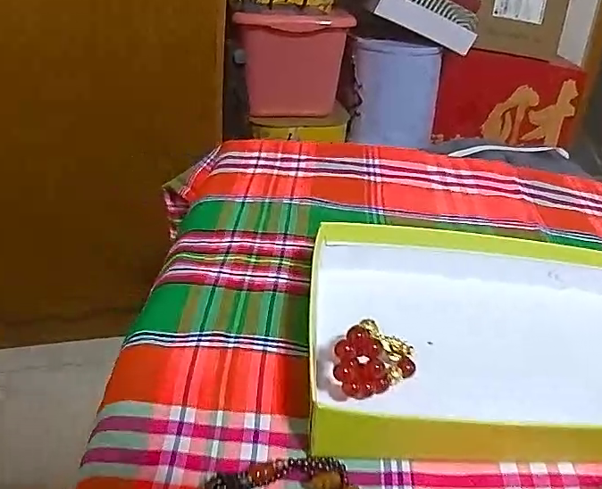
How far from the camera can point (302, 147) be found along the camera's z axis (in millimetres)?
513

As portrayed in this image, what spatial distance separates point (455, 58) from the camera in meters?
1.13

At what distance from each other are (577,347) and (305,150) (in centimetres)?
30.5

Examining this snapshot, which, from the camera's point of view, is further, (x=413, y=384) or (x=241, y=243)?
(x=241, y=243)

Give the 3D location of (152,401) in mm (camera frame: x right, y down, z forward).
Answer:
(-74, 73, 253)

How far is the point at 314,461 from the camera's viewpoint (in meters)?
0.22

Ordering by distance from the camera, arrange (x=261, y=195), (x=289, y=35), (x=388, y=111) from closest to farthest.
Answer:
1. (x=261, y=195)
2. (x=289, y=35)
3. (x=388, y=111)

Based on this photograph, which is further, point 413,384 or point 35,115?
point 35,115

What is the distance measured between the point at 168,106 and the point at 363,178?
0.42 m

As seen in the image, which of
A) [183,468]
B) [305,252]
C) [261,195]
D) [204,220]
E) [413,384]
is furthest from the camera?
[261,195]

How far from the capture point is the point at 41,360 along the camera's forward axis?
3.128 feet

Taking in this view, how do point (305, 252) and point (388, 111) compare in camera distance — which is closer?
point (305, 252)

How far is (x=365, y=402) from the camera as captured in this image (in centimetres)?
25.1

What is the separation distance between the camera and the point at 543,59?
46.70 inches

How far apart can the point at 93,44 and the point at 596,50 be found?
127.0cm

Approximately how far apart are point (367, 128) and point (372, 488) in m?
1.01

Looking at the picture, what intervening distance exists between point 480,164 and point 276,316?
0.30 m

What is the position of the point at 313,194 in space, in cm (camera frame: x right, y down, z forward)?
(1.0, -4.0, 43.7)

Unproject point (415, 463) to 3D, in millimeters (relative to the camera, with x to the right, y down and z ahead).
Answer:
(51, 98, 229)

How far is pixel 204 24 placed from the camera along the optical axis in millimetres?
711

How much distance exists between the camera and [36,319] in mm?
935

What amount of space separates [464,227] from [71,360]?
812mm

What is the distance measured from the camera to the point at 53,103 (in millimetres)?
727
